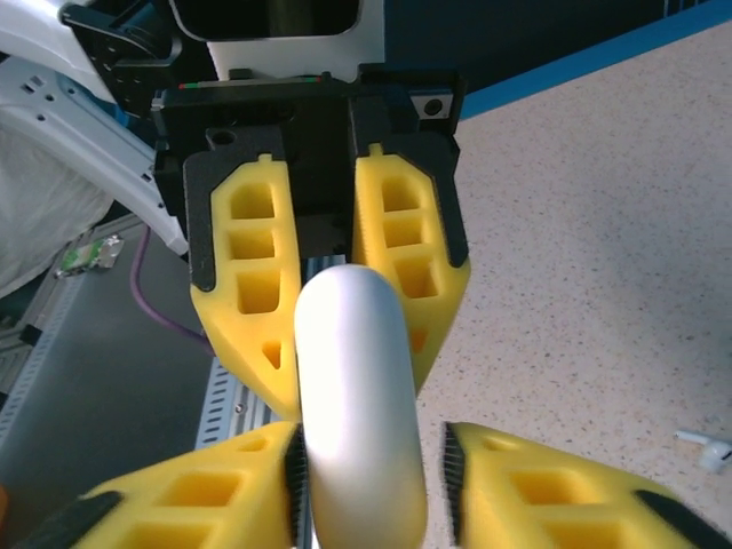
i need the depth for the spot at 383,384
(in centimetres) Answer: approximately 7.8 cm
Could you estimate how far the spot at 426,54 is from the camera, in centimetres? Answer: approximately 64.1 cm
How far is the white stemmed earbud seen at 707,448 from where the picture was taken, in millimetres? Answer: approximately 291 mm
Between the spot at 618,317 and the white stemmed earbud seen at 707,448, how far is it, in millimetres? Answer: approximately 116 mm
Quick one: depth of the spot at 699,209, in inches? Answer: approximately 16.0 in
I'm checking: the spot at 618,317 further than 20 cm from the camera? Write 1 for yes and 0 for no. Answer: 1
